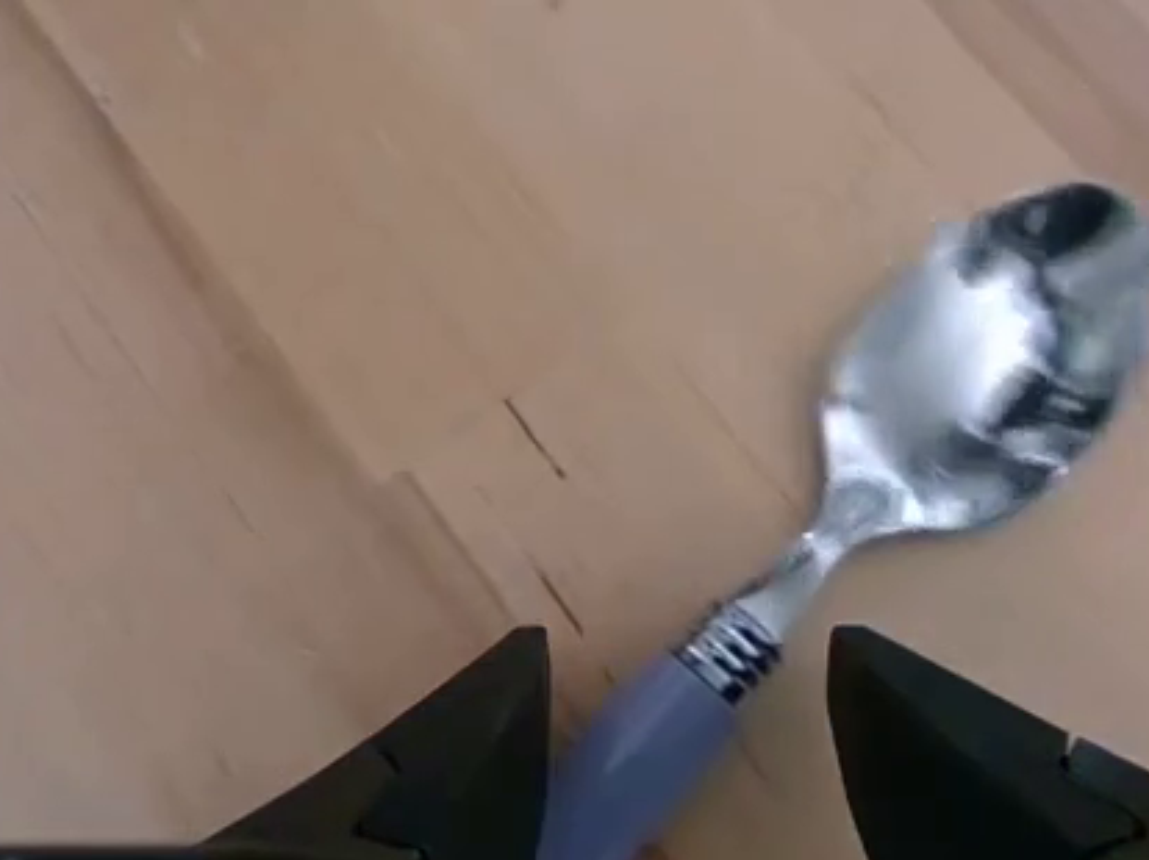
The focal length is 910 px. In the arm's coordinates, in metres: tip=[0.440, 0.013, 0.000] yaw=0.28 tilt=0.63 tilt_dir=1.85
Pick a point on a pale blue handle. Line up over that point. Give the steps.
Pale blue handle: at (634, 764)
Spot straight below the gripper: (703, 659)
Offset right in the picture ≈ -0.009 m
Offset up in the picture ≈ -0.012 m
Picture right, in the arm's axes = (cos(yaw), sin(yaw)) = (cos(0.28), sin(0.28)) = (0.961, 0.276)
Picture up, in the arm's axes = (-sin(yaw), cos(yaw)) = (-0.276, 0.961)
Move = offset right * picture right + offset up * picture up = -0.009 * (0.961, 0.276) + (-0.012) * (-0.276, 0.961) = (-0.005, -0.014) m
Target = tip + move = (0.440, 0.013) + (-0.005, -0.014) = (0.435, -0.001) m
Length of the move = sqrt((-0.005)^2 + (-0.014)^2) = 0.015 m
Lined up to begin with (within 0.02 m)? 0.015 < 0.02, so yes
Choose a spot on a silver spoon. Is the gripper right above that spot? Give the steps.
Silver spoon: at (997, 348)
Spot straight below the gripper: (703, 659)
Offset right in the picture ≈ 0.040 m
Offset up in the picture ≈ 0.043 m
Picture right, in the arm's axes = (cos(yaw), sin(yaw)) = (cos(0.28), sin(0.28)) = (0.961, 0.276)
Picture up, in the arm's axes = (-sin(yaw), cos(yaw)) = (-0.276, 0.961)
Move = offset right * picture right + offset up * picture up = 0.040 * (0.961, 0.276) + 0.043 * (-0.276, 0.961) = (0.027, 0.052) m
Target = tip + move = (0.440, 0.013) + (0.027, 0.052) = (0.467, 0.065) m
Length of the move = sqrt(0.027^2 + 0.052^2) = 0.059 m
Lined up (within 0.02 m)? 0.059 >= 0.02, so no
